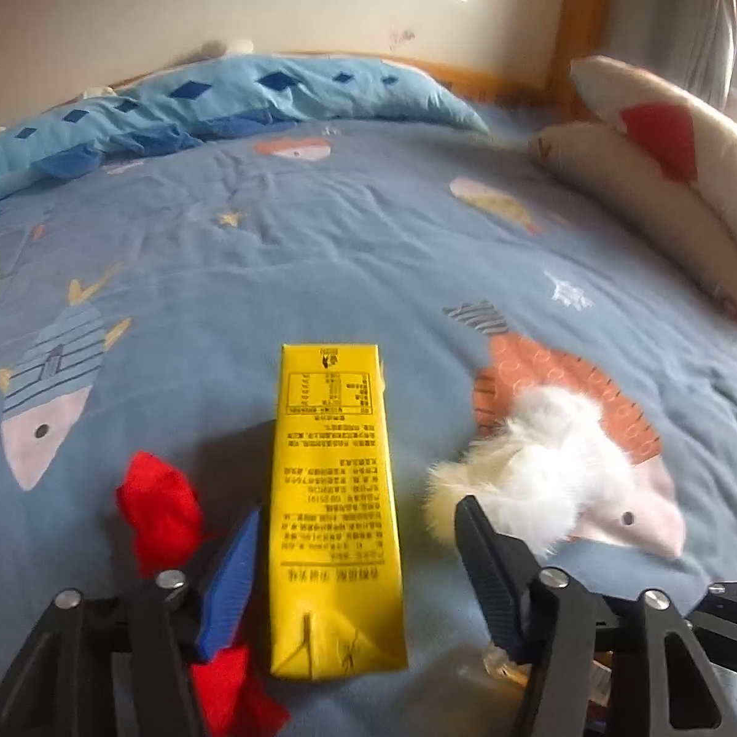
The yellow carton at (333, 510) sits 4 inches from the camera.
The blue fish-print bedspread at (298, 258) appears at a camera distance of 11 inches.
